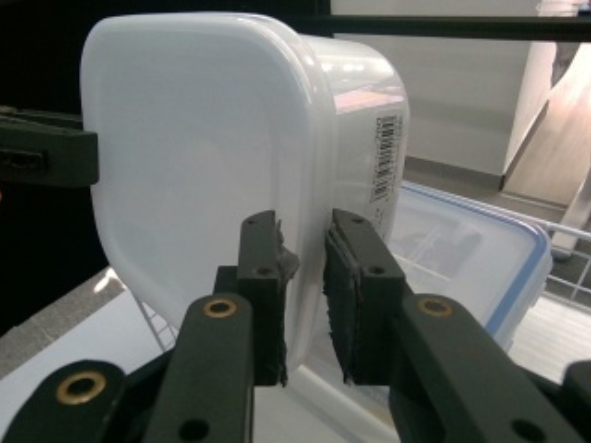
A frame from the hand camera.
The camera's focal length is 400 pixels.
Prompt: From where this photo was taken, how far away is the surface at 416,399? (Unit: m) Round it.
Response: 0.07 m

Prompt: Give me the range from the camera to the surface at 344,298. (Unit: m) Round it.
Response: 0.08 m

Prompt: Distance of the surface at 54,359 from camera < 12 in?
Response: No

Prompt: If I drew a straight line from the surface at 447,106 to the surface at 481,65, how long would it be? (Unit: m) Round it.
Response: 0.20 m

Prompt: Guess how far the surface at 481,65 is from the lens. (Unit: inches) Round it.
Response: 57 in

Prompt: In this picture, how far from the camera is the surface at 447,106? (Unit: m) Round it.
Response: 1.62 m

